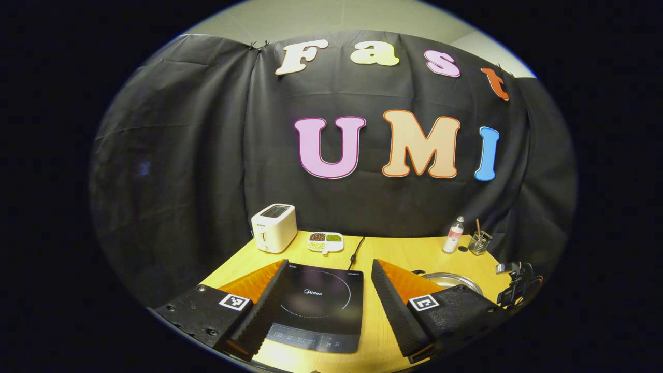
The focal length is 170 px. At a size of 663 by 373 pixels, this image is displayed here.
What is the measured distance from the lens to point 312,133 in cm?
68.1

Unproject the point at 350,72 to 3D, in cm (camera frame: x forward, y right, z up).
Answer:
(58.4, 8.6, 61.5)

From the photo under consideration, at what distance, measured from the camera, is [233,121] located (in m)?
0.687

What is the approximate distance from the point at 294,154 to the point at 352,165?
0.879 ft

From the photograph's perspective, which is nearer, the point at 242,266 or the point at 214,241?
the point at 242,266

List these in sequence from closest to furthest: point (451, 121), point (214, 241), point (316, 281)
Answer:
1. point (316, 281)
2. point (451, 121)
3. point (214, 241)

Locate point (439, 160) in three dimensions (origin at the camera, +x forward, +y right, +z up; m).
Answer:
(0.585, 0.456, 0.140)

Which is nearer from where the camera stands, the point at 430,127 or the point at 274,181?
the point at 430,127

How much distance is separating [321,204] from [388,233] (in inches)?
13.77

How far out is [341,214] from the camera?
0.734m

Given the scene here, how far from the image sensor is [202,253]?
547 mm

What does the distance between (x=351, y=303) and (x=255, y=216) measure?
46.5 cm

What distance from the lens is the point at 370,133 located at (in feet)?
2.063

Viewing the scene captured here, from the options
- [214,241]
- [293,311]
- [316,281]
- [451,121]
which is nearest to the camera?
[293,311]

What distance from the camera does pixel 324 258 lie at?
0.575 meters

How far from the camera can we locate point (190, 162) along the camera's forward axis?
1.652ft

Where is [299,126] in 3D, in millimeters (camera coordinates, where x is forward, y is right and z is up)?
(687, -147, 321)

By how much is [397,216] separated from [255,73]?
1.180 meters

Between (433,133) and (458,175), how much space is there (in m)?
0.245

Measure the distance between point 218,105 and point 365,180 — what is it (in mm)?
838

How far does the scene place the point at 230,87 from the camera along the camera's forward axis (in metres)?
0.608

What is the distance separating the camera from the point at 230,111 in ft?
2.151
